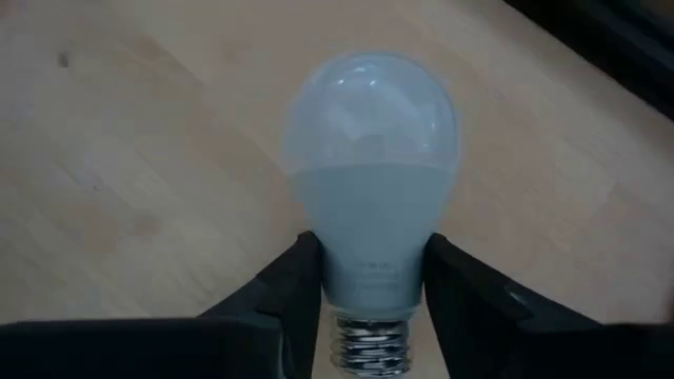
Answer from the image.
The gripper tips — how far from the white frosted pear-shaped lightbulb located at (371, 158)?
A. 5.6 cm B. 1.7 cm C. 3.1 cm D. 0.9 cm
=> C.
